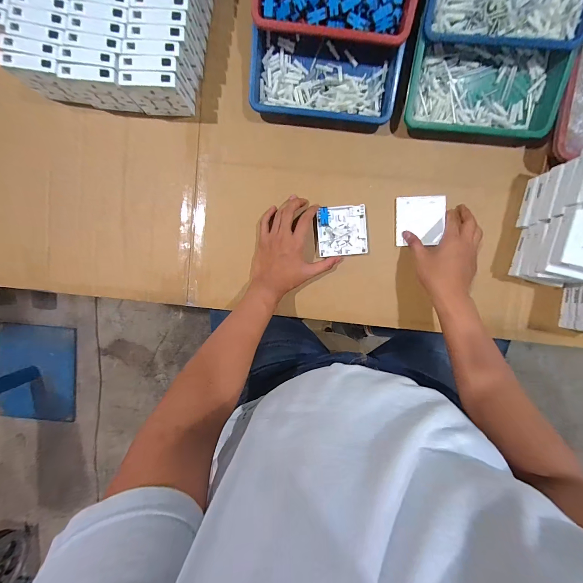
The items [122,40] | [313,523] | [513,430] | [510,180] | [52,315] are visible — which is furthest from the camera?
[52,315]

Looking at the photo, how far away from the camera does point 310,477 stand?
21.7 centimetres

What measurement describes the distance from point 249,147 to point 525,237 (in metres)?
0.516

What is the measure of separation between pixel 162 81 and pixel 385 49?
356mm

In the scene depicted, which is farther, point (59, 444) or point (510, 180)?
point (59, 444)

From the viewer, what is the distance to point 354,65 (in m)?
0.472

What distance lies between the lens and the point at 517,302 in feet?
1.725

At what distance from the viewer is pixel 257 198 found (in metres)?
0.537

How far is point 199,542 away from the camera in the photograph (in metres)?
0.188

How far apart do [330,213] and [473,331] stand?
11.54 inches

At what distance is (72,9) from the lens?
1.374ft

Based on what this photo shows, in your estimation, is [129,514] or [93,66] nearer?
[129,514]

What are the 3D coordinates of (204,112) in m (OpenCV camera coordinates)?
(-0.156, -0.320, 0.507)

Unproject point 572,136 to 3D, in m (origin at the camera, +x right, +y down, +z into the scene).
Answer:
(0.451, -0.249, 0.454)

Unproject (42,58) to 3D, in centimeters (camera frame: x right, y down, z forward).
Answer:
(-37.2, -34.8, 42.3)

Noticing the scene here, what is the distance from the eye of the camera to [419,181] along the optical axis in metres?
0.521

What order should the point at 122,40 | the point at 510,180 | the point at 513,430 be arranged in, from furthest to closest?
the point at 510,180 → the point at 122,40 → the point at 513,430

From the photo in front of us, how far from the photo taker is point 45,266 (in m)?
0.542

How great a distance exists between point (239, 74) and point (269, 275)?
14.17 inches

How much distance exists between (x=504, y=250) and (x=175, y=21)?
0.654 metres

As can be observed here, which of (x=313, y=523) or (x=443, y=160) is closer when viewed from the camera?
(x=313, y=523)

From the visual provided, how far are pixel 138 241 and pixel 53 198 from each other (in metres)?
0.183

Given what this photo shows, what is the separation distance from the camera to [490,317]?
525mm
